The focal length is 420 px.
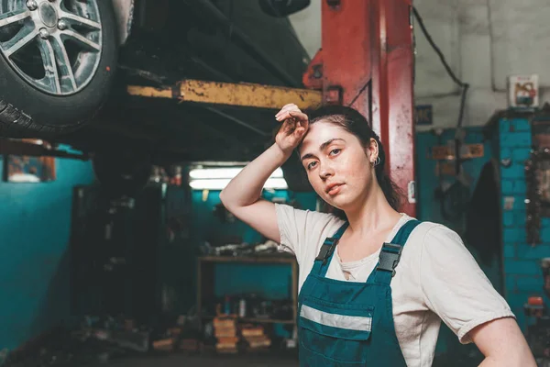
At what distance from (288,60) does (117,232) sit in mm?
3493

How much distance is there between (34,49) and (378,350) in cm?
177

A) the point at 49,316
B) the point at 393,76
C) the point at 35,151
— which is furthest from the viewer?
the point at 49,316

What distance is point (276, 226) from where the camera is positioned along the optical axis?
1.61 m

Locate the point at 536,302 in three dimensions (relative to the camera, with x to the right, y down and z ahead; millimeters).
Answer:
(2574, 1167, 4117)

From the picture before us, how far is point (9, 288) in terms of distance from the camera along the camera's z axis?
474 cm

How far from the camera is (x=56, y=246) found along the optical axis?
562 cm

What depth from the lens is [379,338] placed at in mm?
1113

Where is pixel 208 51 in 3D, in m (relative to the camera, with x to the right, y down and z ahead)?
(-0.42, -0.82, 2.62)

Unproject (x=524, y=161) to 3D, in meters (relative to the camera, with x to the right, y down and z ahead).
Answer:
(2.59, -0.23, 4.34)

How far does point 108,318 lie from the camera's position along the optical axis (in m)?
5.55

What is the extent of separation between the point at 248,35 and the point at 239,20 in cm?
16

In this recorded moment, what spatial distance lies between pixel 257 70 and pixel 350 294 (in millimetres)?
2318

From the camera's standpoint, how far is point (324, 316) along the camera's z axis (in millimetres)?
1233

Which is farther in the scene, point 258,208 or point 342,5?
point 342,5

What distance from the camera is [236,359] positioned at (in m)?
5.00

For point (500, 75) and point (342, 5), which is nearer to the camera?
point (342, 5)

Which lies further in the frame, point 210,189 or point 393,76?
point 210,189

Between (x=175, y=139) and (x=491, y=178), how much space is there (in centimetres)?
359

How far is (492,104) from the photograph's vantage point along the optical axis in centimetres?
551

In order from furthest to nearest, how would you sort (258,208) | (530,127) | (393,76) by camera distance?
(530,127) → (393,76) → (258,208)

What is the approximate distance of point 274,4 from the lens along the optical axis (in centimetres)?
238

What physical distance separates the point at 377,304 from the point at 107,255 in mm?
5357
